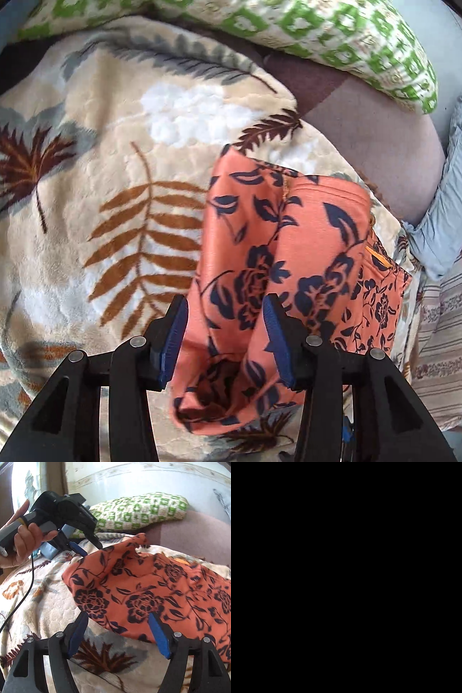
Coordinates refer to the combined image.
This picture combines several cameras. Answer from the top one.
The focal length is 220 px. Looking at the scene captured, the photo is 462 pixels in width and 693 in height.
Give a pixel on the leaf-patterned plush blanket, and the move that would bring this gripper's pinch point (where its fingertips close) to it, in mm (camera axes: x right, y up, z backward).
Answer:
(80, 213), offset (-122, 59, -25)

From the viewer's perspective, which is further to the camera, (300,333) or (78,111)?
(78,111)

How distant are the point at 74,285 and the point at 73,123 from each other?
147mm

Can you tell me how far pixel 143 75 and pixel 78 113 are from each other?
0.085m

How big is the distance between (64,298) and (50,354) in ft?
0.187

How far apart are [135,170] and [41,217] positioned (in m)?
0.096

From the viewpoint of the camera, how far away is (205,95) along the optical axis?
22.0 cm

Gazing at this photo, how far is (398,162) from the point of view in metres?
0.360

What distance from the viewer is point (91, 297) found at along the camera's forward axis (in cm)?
14.9

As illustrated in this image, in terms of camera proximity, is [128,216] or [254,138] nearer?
[128,216]

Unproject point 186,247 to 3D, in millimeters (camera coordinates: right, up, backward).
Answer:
(-40, -15, -195)

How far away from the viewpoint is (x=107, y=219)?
6.54 inches

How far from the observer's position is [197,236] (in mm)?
202

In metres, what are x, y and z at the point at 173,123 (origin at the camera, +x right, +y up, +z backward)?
(-0.059, 0.112, -0.205)

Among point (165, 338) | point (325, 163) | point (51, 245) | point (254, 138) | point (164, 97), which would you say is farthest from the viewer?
point (325, 163)

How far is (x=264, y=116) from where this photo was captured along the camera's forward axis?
0.243 meters

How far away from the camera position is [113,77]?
167mm

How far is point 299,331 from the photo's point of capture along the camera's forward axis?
3.43 inches
